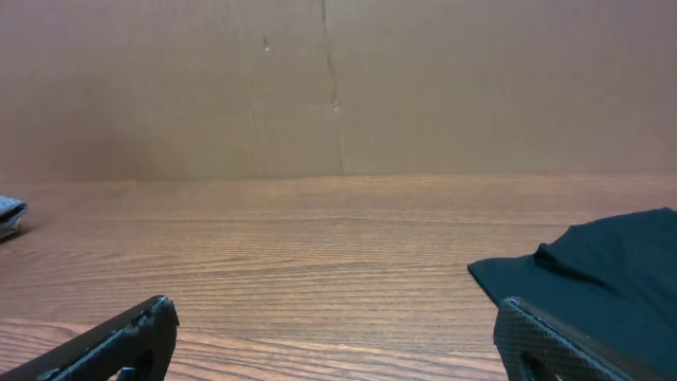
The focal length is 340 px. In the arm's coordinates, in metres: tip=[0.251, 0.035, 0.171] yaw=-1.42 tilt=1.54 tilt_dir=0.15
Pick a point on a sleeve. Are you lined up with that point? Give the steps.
Sleeve: at (603, 264)
Where the gripper would land if lowered vertically: below the picture
Offset right in the picture ≈ 0.262 m
Offset up in the picture ≈ 0.211 m
Picture right, in the arm's axes = (cos(yaw), sin(yaw)) = (cos(-1.42), sin(-1.42)) = (0.150, -0.989)
Picture up, in the arm's axes = (-sin(yaw), cos(yaw)) = (0.989, 0.150)
Move = offset right × picture right + offset up × picture up = 0.262 × (0.150, -0.989) + 0.211 × (0.989, 0.150) = (0.248, -0.227) m
New position = tip + move = (0.251, 0.035) + (0.248, -0.227) = (0.499, -0.192) m
Length of the move = √(0.248² + (-0.227)²) = 0.336 m
Lined up (within 0.02 m)? 0.336 ≥ 0.02, so no
